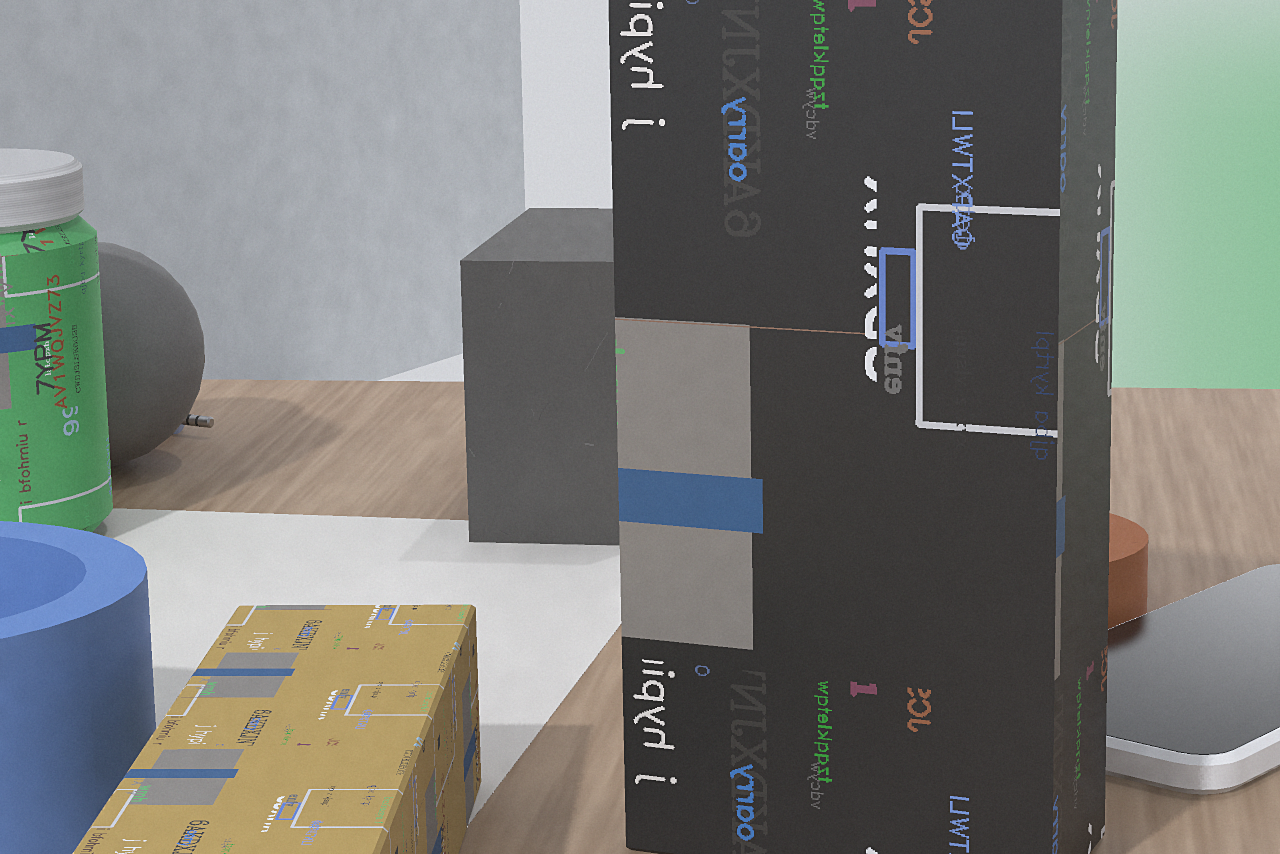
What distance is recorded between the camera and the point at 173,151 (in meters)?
5.09

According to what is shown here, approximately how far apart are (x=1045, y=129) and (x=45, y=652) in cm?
20.5

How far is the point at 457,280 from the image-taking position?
588.3cm

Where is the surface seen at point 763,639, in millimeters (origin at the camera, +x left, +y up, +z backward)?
(-23, -39, -548)

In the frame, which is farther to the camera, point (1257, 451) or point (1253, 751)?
point (1257, 451)

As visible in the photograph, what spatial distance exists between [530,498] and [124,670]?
0.756ft

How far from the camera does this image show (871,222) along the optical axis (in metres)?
0.52

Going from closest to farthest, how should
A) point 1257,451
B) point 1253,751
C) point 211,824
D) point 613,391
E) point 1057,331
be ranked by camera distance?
point 211,824, point 1057,331, point 1253,751, point 613,391, point 1257,451

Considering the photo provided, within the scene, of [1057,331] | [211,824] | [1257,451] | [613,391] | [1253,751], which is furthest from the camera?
[1257,451]

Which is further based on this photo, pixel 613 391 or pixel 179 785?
pixel 613 391

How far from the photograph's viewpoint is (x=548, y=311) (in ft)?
2.55

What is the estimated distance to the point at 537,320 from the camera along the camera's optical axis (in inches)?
30.67

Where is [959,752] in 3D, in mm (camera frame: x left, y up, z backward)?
(-57, -58, -537)

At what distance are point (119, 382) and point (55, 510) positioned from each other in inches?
3.13

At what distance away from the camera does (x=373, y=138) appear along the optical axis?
5.59 meters

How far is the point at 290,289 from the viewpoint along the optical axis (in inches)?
213.10

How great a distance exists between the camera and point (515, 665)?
2.250 ft

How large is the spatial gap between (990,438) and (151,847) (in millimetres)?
161

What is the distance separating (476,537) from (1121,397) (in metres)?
0.26

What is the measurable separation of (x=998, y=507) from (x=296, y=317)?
4.96m

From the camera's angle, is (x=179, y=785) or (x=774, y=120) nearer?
(x=179, y=785)

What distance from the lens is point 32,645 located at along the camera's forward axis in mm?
549

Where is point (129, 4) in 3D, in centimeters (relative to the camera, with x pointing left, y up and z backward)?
(84.2, 69.7, -495.6)
